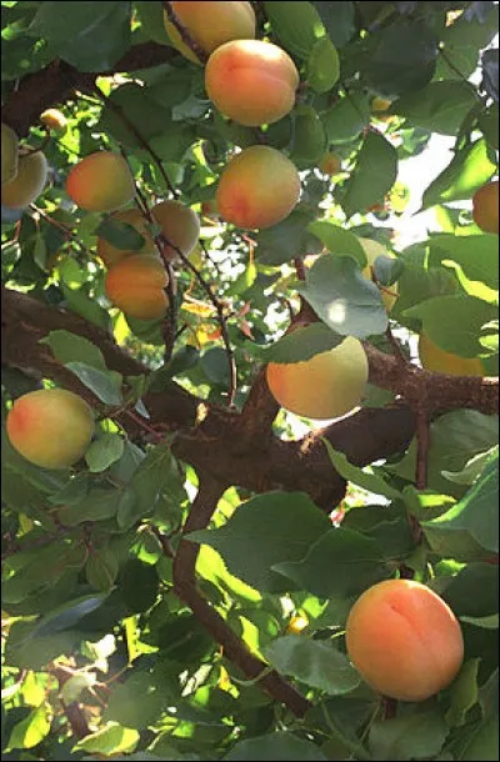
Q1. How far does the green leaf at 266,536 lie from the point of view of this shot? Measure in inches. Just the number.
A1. 24.1

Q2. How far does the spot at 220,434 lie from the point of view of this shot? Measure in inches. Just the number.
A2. 30.2

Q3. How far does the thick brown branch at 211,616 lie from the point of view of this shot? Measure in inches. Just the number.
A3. 30.4

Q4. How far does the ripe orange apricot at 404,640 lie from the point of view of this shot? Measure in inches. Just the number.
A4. 21.6

